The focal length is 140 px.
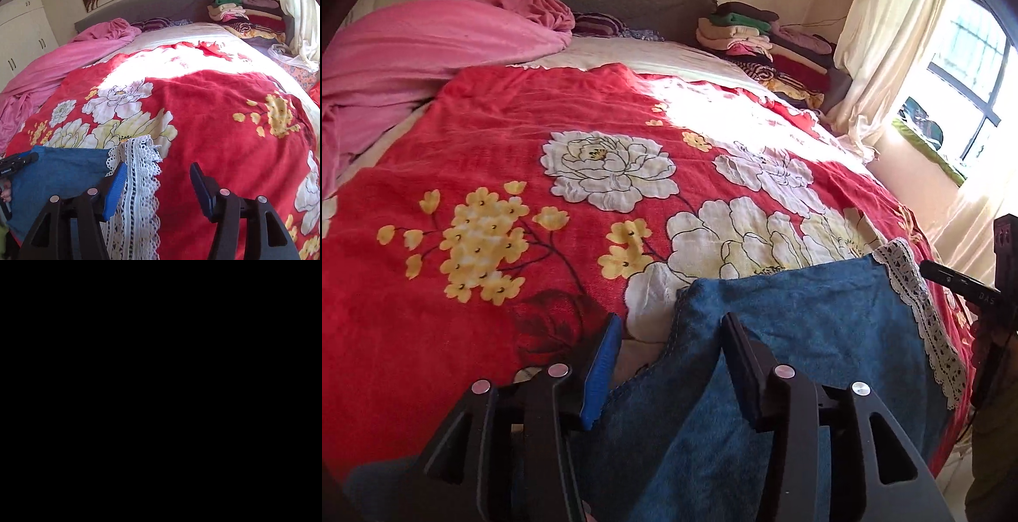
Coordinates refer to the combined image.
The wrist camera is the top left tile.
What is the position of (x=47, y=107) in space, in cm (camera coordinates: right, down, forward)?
(-42.7, -8.8, 38.5)

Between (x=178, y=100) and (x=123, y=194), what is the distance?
6.34 inches

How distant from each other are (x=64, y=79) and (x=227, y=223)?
2.625ft

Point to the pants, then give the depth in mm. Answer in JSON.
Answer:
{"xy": [63, 174], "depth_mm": 159}

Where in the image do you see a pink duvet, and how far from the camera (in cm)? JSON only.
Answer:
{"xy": [70, 58], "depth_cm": 58.4}

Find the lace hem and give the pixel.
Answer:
(136, 185)

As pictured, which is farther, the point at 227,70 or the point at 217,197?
the point at 227,70

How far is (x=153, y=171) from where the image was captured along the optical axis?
0.423 ft

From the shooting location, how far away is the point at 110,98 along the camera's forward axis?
285 millimetres

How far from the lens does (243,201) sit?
0.218 feet

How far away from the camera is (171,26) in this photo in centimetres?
125.0

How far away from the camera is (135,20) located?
1428mm

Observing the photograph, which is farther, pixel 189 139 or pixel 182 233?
pixel 189 139

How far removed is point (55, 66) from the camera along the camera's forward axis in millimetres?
535

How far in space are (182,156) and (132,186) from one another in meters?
0.062

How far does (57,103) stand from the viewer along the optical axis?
0.357 m

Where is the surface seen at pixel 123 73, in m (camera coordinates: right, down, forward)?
(-0.106, -0.166, 0.371)

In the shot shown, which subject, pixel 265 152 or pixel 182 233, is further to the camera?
pixel 265 152

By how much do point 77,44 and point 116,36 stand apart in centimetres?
34.6

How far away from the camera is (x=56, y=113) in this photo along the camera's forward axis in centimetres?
31.8
